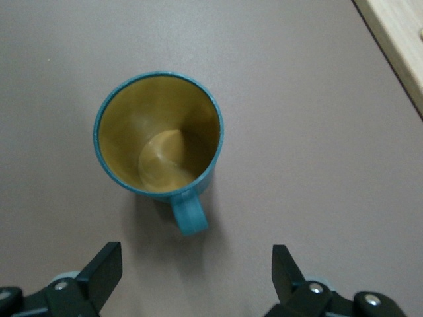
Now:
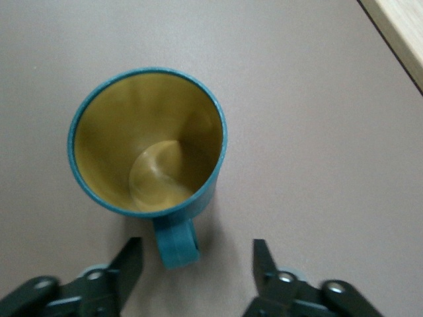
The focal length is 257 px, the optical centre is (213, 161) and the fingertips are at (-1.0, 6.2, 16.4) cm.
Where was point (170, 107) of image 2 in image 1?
[174, 102]
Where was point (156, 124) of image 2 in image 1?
[161, 116]
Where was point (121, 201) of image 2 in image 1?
[134, 182]
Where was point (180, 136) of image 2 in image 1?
[182, 126]
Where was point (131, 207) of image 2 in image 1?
[142, 188]
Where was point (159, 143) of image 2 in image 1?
[164, 132]
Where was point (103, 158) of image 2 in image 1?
[118, 146]
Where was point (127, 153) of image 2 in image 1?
[137, 141]
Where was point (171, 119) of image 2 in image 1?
[175, 112]
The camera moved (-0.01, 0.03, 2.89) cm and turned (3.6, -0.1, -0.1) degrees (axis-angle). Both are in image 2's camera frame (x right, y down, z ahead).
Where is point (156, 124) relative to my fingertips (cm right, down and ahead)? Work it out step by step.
In image 1: (161, 116)
Lens distortion: small
Corrected for the turn = (161, 116) rotated by (-3.6, 0.1, 0.1) degrees = (162, 132)
Shift in y = 132 - 124 = 8 px, too small to triangulate
Depth by eye ~ 19.2 cm
Right of the camera = (x - centre x) * depth / focal length = (156 - 213) * 19.2 / 257 = -4.3 cm
Down from the camera = (y - centre y) * depth / focal length = (124 - 161) * 19.2 / 257 = -2.8 cm
From the fingertips = (right, down, depth) - fingertips = (-4.3, -2.8, 19.2) - (-1.0, 6.2, 16.4) = (-3.3, -9.0, 2.8) cm
Would closing now pinch that exact spot? no
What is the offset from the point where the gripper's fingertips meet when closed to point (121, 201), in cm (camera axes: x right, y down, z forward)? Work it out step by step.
In image 1: (134, 182)
Lens distortion: small
Corrected for the turn = (134, 182) rotated by (-3.6, 0.1, 0.1) degrees = (134, 198)
Shift in x = 134 - 121 = 13 px
Pixels from centre = 134 - 213 = -79 px
Depth = (focal length * move right - pixels from centre * move ahead) / shift = (257 * (-0.01) - (-79) * 2.89) / 13 = (-2.57 - (-228.31)) / 13 = 225.74 / 13 = 17.4 cm
Right of the camera = (x - centre x) * depth / focal length = (121 - 213) * 17.4 / 257 = -6.2 cm
Down from the camera = (y - centre y) * depth / focal length = (201 - 161) * 17.4 / 257 = 2.7 cm
From the fingertips = (right, down, depth) - fingertips = (-6.2, 2.7, 17.4) - (-1.0, 6.2, 16.4) = (-5.2, -3.5, 1.0) cm
Would closing now pinch that exact spot? no
